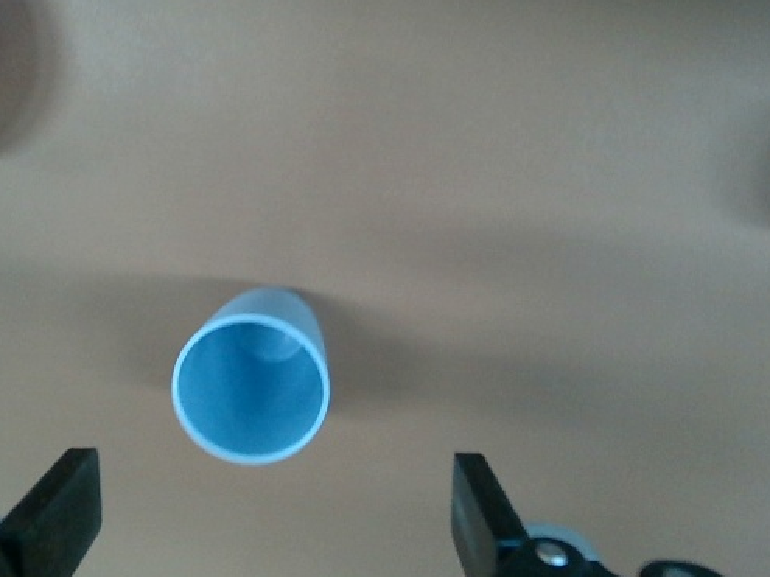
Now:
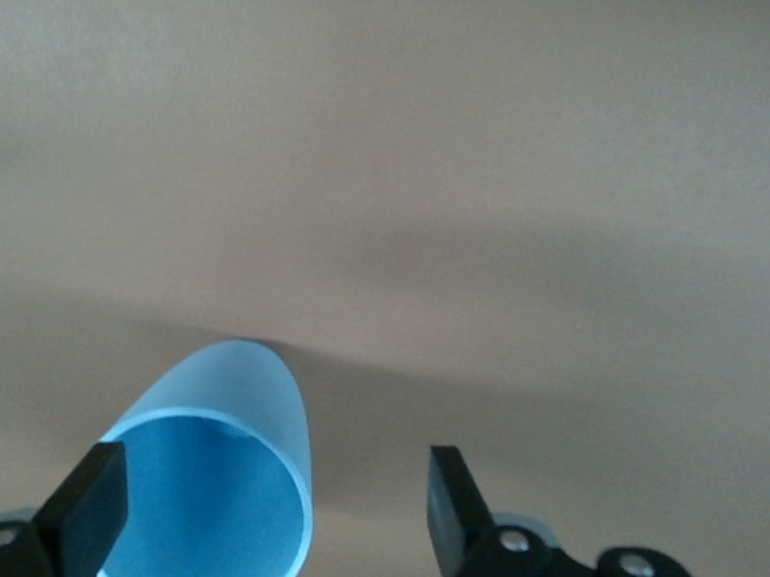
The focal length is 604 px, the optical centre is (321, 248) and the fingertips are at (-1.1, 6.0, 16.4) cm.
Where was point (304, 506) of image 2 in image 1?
[324, 390]
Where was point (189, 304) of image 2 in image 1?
[235, 261]
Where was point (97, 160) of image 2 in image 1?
[165, 159]
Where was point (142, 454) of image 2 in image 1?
[210, 353]
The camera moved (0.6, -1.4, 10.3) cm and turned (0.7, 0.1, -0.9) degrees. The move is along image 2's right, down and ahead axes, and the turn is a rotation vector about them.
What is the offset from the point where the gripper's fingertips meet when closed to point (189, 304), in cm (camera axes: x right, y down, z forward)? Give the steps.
Match in image 1: (235, 261)
Lens distortion: small
Without the rotation = (235, 261) rotated by (-0.7, -0.1, 0.9) degrees = (234, 267)
Shift in x = 234 - 189 = 45 px
Pixels from centre = 234 - 321 = -87 px
Depth = (focal length · move right - pixels from centre · move ahead) / shift = (604 · 0.6 - (-87) · 10.3) / 45 = (362.4 - (-896.1)) / 45 = 1258.5 / 45 = 28.0 cm
Right of the camera = (x - centre x) · depth / focal length = (189 - 321) · 28.0 / 604 = -6.1 cm
Down from the camera = (y - centre y) · depth / focal length = (304 - 248) · 28.0 / 604 = 2.6 cm
From the fingertips = (right, down, depth) - fingertips = (-6.1, 2.6, 28.0) - (-1.1, 6.0, 16.4) = (-5.0, -3.4, 11.6) cm
If I closed now, would that point be between the fingertips? no
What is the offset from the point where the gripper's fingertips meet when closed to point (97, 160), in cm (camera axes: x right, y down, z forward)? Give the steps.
Match in image 1: (165, 159)
Lens distortion: small
Without the rotation = (165, 159) rotated by (-0.7, -0.1, 0.9) degrees = (166, 164)
Shift in x = 166 - 97 = 69 px
Pixels from centre = 166 - 321 = -155 px
Depth = (focal length · move right - pixels from centre · move ahead) / shift = (604 · 0.6 - (-155) · 10.3) / 69 = (362.4 - (-1596.5)) / 69 = 1958.9 / 69 = 28.4 cm
Right of the camera = (x - centre x) · depth / focal length = (97 - 321) · 28.4 / 604 = -10.5 cm
Down from the camera = (y - centre y) · depth / focal length = (160 - 248) · 28.4 / 604 = -4.1 cm
From the fingertips = (right, down, depth) - fingertips = (-10.5, -4.1, 28.4) - (-1.1, 6.0, 16.4) = (-9.4, -10.1, 12.0) cm
If I closed now, would that point be between the fingertips? no
